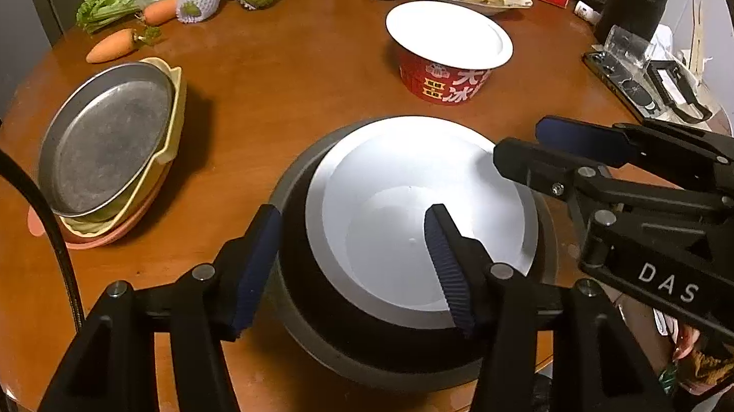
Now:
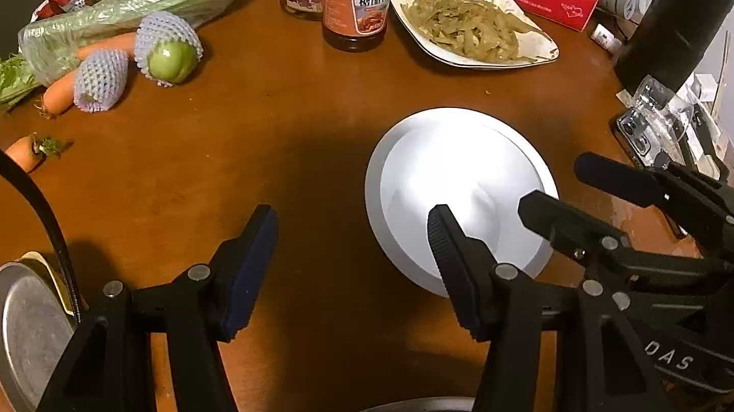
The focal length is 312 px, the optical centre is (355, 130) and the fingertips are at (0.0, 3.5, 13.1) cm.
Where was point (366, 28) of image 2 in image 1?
out of view
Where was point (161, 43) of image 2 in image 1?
out of view
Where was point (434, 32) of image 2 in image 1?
out of view
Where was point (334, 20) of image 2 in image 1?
out of view
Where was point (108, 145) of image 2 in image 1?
[196, 44]
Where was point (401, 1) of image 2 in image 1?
out of view
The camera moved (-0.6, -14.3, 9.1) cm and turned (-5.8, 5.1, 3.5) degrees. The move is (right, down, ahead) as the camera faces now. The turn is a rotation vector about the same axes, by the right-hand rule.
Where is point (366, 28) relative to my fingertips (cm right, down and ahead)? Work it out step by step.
In image 1: out of view, so can't triangulate
Depth ≈ 26.0 cm
Right of the camera ≈ 0.9 cm
Down from the camera ≈ -8.9 cm
Offset = (right, down, depth) - fingertips = (0.9, -8.9, 26.0) - (0.0, 3.5, 13.1) = (0.9, -12.4, 12.9) cm
Would the fingertips close on that exact spot? no
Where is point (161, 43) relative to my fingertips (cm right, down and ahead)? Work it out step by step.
In image 1: out of view, so can't triangulate
Depth ≈ 21.2 cm
Right of the camera ≈ -15.9 cm
Down from the camera ≈ -7.1 cm
Offset = (right, down, depth) - fingertips = (-15.9, -7.1, 21.2) - (0.0, 3.5, 13.1) = (-15.9, -10.6, 8.1) cm
Would the fingertips close on that exact spot? no
